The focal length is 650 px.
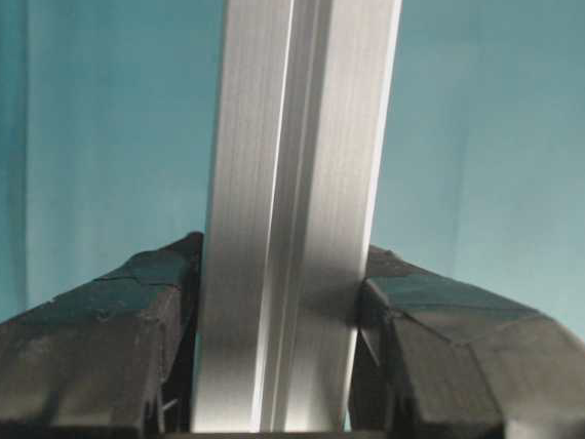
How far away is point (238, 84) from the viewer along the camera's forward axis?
0.355 feet

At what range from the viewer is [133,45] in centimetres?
47.2

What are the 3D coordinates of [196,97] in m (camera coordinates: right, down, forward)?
(-0.071, -0.090, 0.481)

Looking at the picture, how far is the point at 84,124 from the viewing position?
47.9cm

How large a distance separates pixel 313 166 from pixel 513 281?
1.442ft

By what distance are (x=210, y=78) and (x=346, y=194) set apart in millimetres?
387

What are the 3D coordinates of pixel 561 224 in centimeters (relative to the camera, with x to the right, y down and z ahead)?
(20.9, 0.4, 51.0)

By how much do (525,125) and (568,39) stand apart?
2.76 inches

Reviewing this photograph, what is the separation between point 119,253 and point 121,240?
0.034 ft

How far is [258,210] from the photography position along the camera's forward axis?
0.11 metres

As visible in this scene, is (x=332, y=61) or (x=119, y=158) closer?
(x=332, y=61)

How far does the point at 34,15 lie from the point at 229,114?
1.364ft

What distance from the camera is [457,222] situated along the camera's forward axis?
19.75 inches

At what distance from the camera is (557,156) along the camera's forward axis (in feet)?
1.64

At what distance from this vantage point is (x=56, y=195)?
0.49m

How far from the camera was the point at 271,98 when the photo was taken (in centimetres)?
11.0

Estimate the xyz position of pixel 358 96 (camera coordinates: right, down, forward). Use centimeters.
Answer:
(1.1, -2.1, 11.0)

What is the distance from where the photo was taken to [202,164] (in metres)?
0.49

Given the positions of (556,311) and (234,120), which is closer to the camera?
(234,120)

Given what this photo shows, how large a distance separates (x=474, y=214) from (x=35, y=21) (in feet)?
1.17

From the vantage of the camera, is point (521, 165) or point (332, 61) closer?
point (332, 61)
